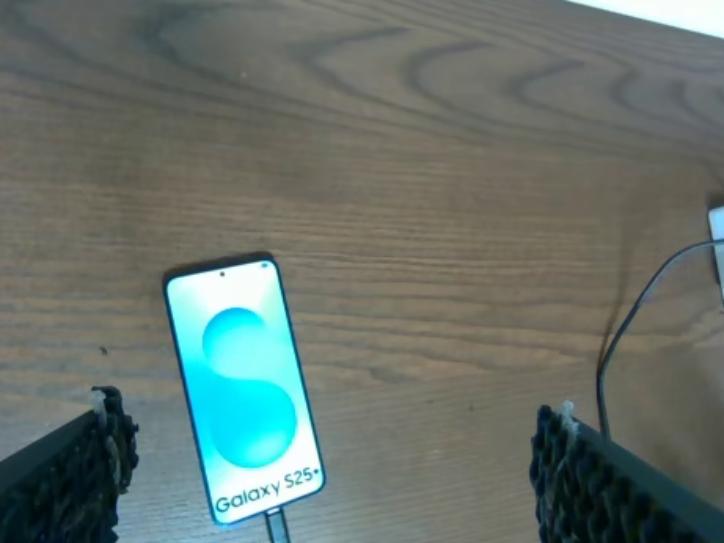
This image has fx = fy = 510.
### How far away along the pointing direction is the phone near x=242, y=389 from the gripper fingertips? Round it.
18 cm

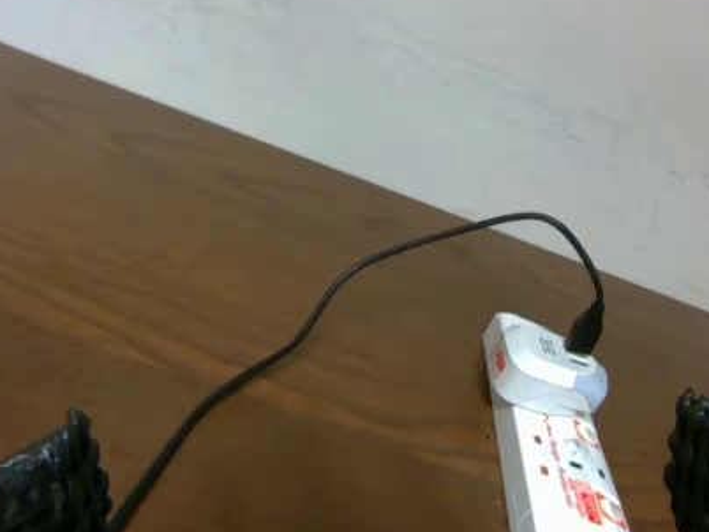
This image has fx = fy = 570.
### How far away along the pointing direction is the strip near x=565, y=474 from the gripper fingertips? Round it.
17 cm

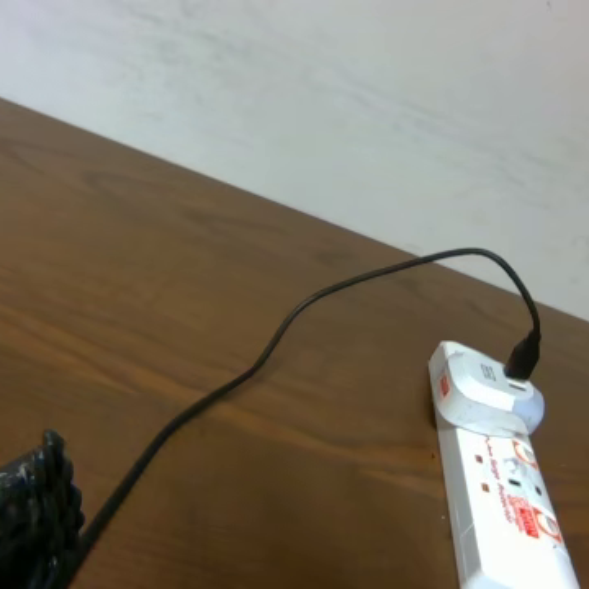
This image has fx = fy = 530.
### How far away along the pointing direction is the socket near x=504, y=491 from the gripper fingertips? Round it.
17 cm

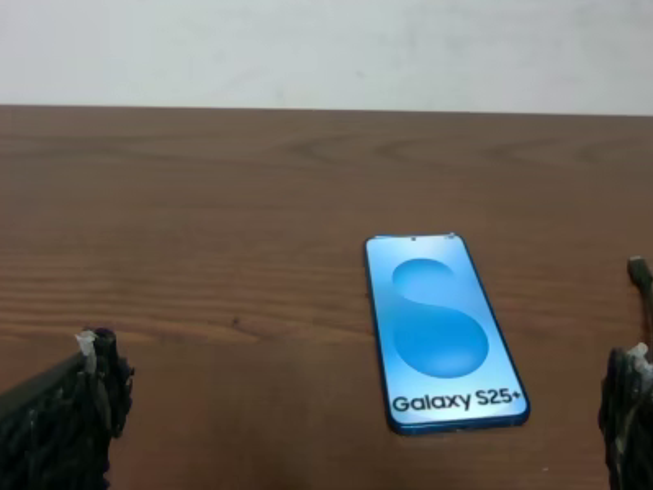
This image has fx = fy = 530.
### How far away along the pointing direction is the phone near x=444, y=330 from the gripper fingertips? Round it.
18 cm

